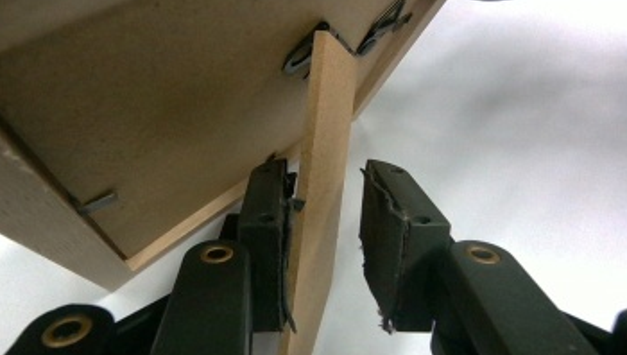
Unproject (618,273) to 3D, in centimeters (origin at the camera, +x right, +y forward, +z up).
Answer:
(11.3, 14.9, -3.6)

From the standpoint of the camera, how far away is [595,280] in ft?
0.48

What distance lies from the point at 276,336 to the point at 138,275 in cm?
5.1

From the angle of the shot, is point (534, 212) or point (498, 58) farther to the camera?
point (498, 58)

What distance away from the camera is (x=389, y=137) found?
17.2 centimetres

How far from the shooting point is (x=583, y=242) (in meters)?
0.15

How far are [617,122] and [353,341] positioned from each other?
0.17 m

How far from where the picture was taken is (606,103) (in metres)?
0.20

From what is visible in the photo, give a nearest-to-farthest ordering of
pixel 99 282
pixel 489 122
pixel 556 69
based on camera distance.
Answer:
pixel 99 282
pixel 489 122
pixel 556 69

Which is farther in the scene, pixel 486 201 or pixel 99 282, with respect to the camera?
pixel 486 201

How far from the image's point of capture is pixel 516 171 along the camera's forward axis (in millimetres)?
170

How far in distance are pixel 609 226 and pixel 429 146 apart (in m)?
0.08

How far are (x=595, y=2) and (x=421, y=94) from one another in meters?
0.15

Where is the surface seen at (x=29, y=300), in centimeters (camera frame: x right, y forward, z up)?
(-9.2, 11.9, -4.0)

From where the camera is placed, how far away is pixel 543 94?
19.8 cm

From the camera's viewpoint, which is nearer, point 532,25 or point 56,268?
point 56,268

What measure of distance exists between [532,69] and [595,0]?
93mm

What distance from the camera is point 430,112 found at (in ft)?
0.60

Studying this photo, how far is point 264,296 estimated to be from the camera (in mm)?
70

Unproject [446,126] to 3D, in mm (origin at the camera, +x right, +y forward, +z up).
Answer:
(60, 179, 23)

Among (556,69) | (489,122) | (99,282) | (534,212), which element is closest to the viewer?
(99,282)

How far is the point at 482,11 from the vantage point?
0.23 meters

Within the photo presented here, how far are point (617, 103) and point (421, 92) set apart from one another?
99 mm
